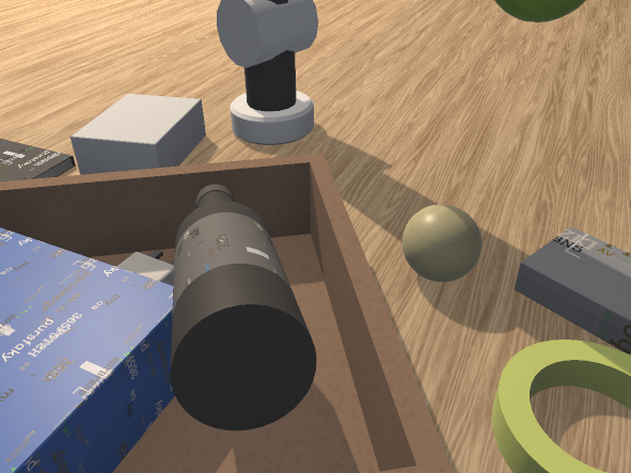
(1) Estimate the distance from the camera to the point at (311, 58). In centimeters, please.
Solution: 91.0 cm.
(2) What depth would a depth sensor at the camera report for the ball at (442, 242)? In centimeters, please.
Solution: 40.7 cm.
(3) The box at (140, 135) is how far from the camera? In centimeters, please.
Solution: 56.3 cm.
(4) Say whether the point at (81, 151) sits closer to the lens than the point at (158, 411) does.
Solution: No.
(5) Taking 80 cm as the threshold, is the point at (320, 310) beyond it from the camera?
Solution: No.
